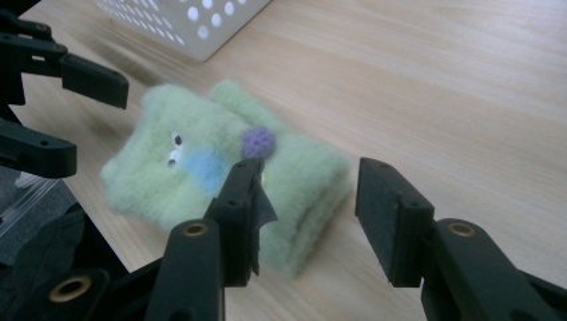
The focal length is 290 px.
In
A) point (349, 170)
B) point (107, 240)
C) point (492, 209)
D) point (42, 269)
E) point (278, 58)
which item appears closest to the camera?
point (492, 209)

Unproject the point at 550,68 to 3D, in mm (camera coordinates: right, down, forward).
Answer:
(141, -48, 152)

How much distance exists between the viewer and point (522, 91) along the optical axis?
150 millimetres

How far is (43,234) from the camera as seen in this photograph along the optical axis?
0.969ft

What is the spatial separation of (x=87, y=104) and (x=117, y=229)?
0.14 m

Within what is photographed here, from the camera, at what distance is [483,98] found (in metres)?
0.15

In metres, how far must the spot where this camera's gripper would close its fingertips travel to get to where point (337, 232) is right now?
0.04

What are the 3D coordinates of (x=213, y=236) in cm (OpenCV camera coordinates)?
(-1.5, 1.7, 6.4)

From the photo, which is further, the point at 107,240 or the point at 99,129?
the point at 99,129

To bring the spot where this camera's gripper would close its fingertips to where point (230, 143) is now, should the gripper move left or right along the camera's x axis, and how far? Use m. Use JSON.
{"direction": "left", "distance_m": 0.034}

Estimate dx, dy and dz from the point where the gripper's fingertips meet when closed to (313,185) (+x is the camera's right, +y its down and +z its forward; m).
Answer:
(0.005, 0.005, 0.017)

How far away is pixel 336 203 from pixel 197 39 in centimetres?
16.7

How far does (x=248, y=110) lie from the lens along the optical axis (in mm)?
168

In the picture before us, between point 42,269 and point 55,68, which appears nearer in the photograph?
point 55,68

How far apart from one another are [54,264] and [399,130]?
0.31m

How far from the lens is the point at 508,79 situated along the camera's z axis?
0.16 m

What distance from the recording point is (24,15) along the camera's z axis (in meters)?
0.42

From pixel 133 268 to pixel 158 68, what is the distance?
173mm

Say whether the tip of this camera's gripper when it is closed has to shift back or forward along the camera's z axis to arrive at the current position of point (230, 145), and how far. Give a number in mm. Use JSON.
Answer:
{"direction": "forward", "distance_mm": 28}

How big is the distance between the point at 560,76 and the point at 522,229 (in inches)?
3.50

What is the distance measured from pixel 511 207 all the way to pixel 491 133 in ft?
0.13

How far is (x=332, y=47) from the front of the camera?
0.683ft

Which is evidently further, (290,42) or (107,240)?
(290,42)

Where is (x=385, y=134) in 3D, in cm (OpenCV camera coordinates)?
(5.7, -1.4, 16.0)

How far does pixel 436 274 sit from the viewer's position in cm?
6.7

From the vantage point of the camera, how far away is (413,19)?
0.656 feet

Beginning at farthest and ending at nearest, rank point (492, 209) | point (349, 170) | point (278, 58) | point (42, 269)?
point (42, 269), point (278, 58), point (349, 170), point (492, 209)
